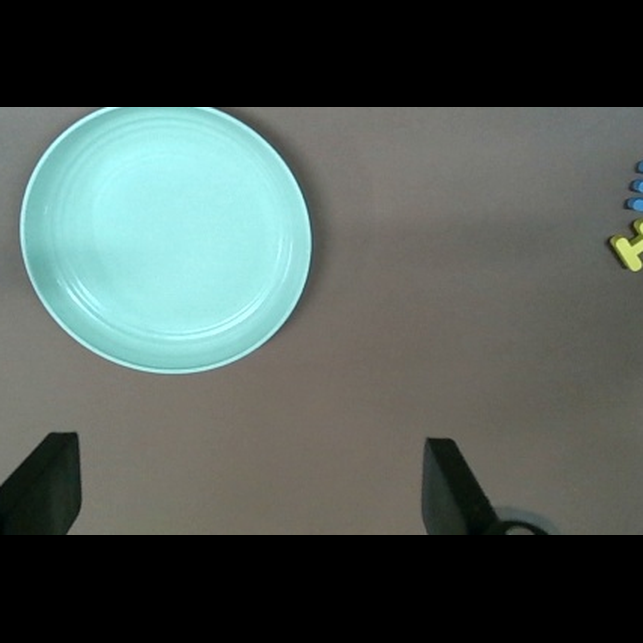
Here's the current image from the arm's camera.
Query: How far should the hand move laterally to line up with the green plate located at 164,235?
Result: 80 mm to the left
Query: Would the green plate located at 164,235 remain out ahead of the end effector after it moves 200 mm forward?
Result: Yes
